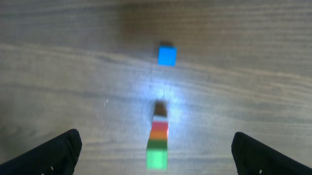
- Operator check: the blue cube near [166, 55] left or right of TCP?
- right
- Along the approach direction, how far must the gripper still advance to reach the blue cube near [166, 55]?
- 16.5 centimeters
